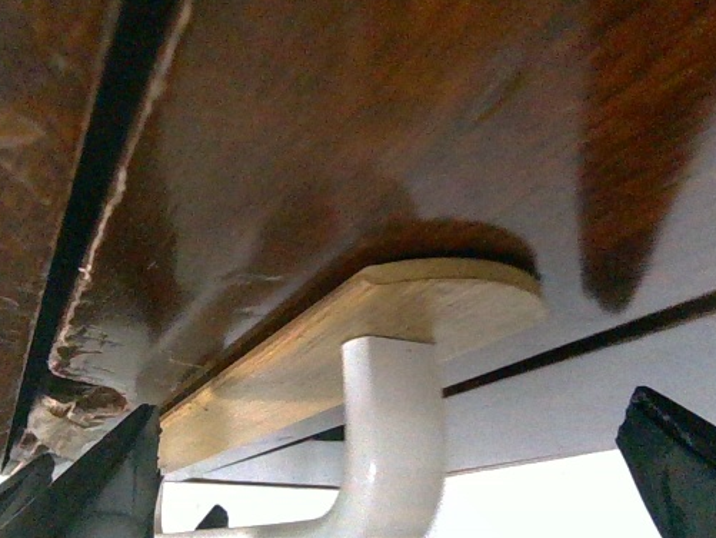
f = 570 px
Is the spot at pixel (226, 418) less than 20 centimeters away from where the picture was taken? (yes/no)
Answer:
Yes
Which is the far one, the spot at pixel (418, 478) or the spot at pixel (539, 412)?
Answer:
The spot at pixel (539, 412)
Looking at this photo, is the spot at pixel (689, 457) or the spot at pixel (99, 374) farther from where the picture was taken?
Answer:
The spot at pixel (99, 374)
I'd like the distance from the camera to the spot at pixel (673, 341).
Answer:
10.3 centimeters
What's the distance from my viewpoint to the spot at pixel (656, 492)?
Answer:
9.5 centimeters
